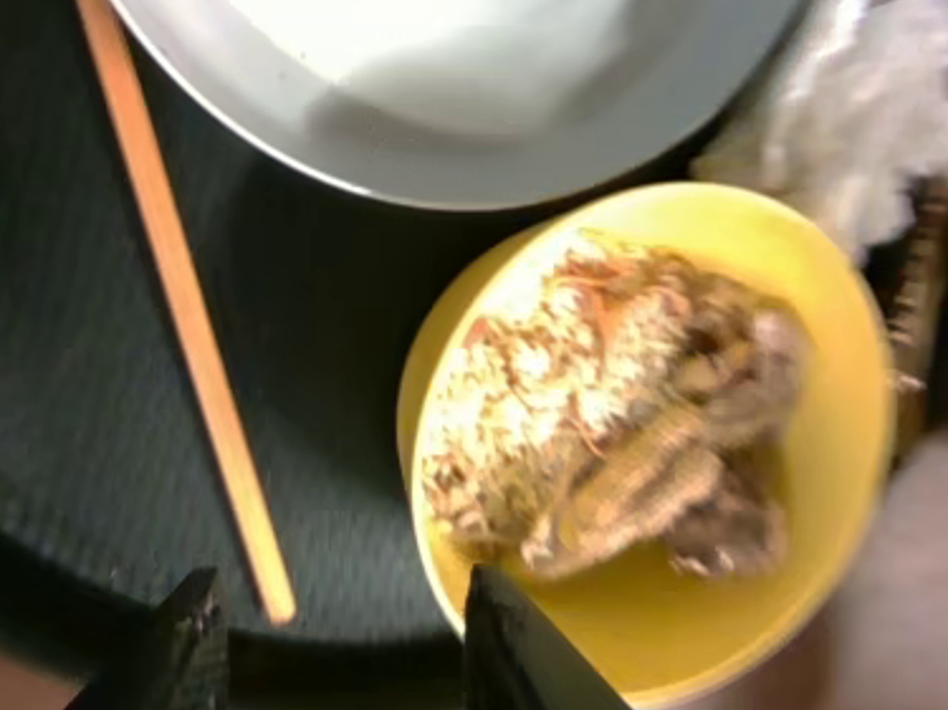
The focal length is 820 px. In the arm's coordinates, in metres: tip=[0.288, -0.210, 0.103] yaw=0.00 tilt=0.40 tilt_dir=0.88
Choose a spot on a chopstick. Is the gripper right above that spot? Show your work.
Chopstick: at (112, 56)
Going straight down, the gripper lands at: (233, 394)
Offset right in the picture ≈ -0.026 m
Offset up in the picture ≈ 0.077 m
Picture right, in the arm's axes = (cos(yaw), sin(yaw)) = (cos(0.00), sin(0.00)) = (1.000, 0.000)
Picture up, in the arm's axes = (-sin(yaw), cos(yaw)) = (0.000, 1.000)
Move = offset right × picture right + offset up × picture up = -0.026 × (1.000, 0.000) + 0.077 × (0.000, 1.000) = (-0.026, 0.077) m
New position = tip + move = (0.288, -0.210) + (-0.026, 0.077) = (0.262, -0.133) m
Distance to move = √((-0.026)² + 0.077²) = 0.081 m
Lined up (within 0.02 m)? 0.081 ≥ 0.02, so no
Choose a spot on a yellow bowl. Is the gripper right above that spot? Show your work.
Yellow bowl: at (668, 632)
Going straight down, the gripper lands at: (233, 394)
Offset right in the picture ≈ 0.103 m
Offset up in the picture ≈ -0.058 m
Picture right, in the arm's axes = (cos(yaw), sin(yaw)) = (cos(0.00), sin(0.00)) = (1.000, 0.000)
Picture up, in the arm's axes = (-sin(yaw), cos(yaw)) = (0.000, 1.000)
Move = offset right × picture right + offset up × picture up = 0.103 × (1.000, 0.000) + (-0.058) × (0.000, 1.000) = (0.103, -0.058) m
New position = tip + move = (0.288, -0.210) + (0.103, -0.058) = (0.391, -0.268) m
Distance to move = √(0.103² + (-0.058)²) = 0.118 m
Lined up (within 0.02 m)? 0.118 ≥ 0.02, so no
